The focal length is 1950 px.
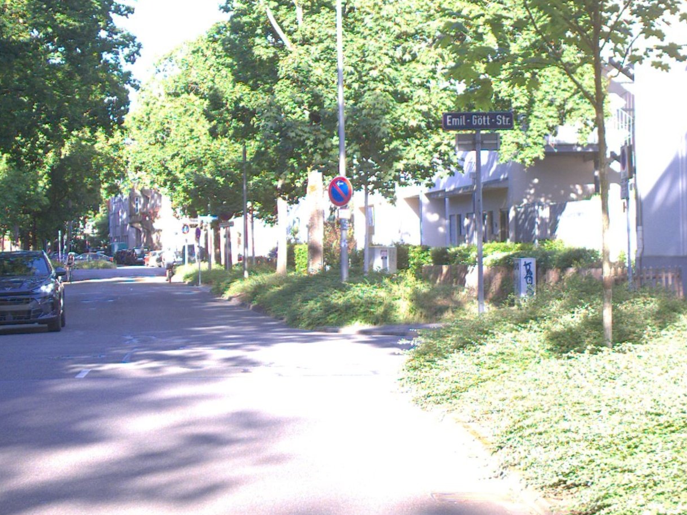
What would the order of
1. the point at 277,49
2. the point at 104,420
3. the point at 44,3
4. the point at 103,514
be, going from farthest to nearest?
the point at 277,49
the point at 44,3
the point at 104,420
the point at 103,514

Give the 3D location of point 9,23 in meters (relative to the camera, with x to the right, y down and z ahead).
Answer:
(-6.76, -4.72, 39.34)

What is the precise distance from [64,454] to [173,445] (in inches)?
36.6

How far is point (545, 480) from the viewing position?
461 inches

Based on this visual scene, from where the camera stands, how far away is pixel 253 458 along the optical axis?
13950 millimetres

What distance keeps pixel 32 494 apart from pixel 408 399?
7.66m

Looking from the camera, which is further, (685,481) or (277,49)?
(277,49)

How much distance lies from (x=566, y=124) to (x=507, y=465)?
38.3 m

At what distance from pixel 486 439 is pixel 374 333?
675 inches

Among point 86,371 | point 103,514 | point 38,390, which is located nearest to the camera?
point 103,514

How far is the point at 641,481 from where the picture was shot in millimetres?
9316

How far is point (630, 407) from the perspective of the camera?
39.2 feet

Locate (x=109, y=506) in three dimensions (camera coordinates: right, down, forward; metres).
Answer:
(-1.37, 1.45, 11.38)

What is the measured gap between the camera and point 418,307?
3630 cm

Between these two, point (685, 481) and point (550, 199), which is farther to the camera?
point (550, 199)

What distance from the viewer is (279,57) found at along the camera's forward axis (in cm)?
5425

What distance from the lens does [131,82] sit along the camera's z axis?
2143 inches

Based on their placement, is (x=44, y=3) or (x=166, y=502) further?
(x=44, y=3)

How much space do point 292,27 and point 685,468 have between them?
45929 mm

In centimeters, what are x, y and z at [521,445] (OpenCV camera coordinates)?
(121, 127, 1329)

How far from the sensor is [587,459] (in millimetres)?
10912

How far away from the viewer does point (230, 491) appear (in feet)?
39.6

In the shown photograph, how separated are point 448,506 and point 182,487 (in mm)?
1796
